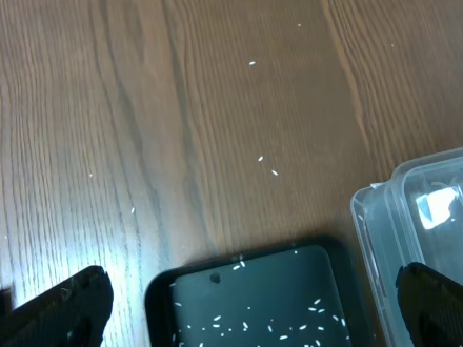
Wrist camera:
how far sideways is the black tray at (260, 289) from the tool tip
right: 0.3 inches

Up or down, going by the wrist camera, to point the end effector at the black tray at (260, 289)?
A) down
B) up
A

What's the z-distance of the black tray at (260, 289) from the camera?
A) 13.1 inches
B) 24.4 inches
C) 45.7 inches
A

